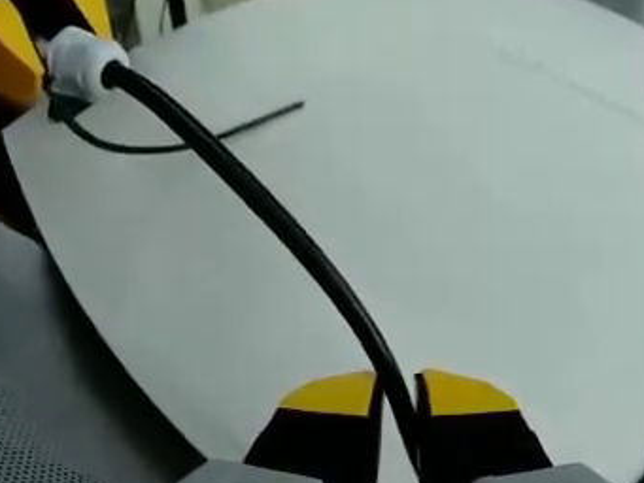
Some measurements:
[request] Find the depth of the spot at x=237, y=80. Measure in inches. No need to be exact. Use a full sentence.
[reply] The distance between the lens and the spot at x=237, y=80 is 17 in.
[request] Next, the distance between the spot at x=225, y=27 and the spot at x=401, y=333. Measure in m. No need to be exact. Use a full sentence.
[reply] Measured in 3D, the distance from the spot at x=225, y=27 to the spot at x=401, y=333 is 0.54 m.
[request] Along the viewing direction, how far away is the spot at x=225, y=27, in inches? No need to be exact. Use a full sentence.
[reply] From where the picture was taken, the spot at x=225, y=27 is about 22 in away.
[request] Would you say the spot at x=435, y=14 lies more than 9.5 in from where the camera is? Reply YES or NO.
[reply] YES
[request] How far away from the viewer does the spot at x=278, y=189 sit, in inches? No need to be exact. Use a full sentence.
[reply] The distance from the camera to the spot at x=278, y=189 is 13 in.
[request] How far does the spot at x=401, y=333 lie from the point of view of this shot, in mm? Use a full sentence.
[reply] The z-distance from the camera to the spot at x=401, y=333 is 251 mm.
